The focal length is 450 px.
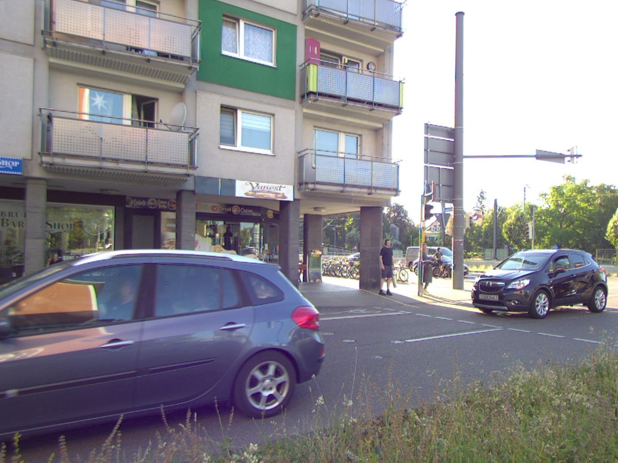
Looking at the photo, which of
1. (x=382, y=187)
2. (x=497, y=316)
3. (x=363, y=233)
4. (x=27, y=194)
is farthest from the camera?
(x=363, y=233)

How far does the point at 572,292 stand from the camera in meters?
11.4

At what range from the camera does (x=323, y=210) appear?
21079 millimetres

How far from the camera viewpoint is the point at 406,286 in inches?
685

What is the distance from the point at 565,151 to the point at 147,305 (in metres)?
23.7

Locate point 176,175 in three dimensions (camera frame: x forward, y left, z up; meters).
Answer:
(13.07, 3.77, 1.54)

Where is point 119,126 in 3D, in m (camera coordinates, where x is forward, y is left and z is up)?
(11.94, 4.87, 2.60)

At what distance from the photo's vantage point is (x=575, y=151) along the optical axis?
22.6 meters

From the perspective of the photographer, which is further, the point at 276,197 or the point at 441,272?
the point at 441,272

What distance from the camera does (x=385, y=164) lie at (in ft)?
52.3

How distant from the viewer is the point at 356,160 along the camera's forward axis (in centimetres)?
1546

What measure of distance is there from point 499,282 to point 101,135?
10.7 m

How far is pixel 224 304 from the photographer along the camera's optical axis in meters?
4.49

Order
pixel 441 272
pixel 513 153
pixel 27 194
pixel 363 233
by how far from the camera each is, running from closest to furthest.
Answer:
1. pixel 27 194
2. pixel 363 233
3. pixel 513 153
4. pixel 441 272

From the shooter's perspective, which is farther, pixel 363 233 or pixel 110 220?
pixel 363 233

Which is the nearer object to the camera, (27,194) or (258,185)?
(27,194)

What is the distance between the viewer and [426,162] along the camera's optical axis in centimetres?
1917

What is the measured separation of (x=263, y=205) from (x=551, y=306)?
11.9 m

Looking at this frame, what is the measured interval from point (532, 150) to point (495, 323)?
15348 mm

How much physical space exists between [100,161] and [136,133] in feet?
3.69

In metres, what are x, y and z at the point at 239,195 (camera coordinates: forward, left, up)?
(15.95, 2.40, 1.20)

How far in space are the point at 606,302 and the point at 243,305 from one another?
11.7 metres

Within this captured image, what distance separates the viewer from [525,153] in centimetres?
2115
